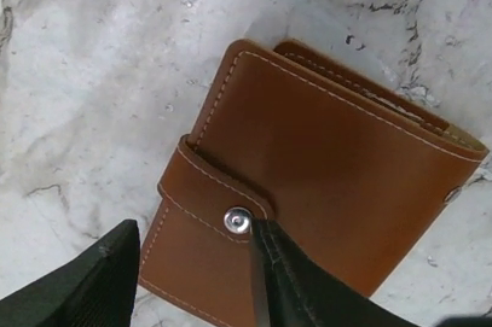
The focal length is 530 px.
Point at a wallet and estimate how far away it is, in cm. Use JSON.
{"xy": [312, 152], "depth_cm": 15.5}
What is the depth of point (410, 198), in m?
0.155
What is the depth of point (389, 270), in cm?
17.3
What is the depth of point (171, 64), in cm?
16.8
